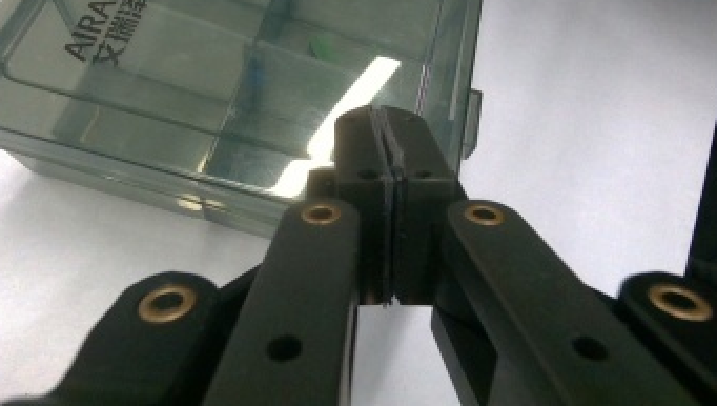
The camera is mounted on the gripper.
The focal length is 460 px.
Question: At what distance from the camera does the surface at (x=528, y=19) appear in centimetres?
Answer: 22.5

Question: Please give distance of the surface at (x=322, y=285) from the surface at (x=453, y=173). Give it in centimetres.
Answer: 4.0

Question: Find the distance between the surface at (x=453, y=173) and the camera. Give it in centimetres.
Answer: 9.2

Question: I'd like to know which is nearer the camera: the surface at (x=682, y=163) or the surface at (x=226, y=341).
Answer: surface at (x=226, y=341)

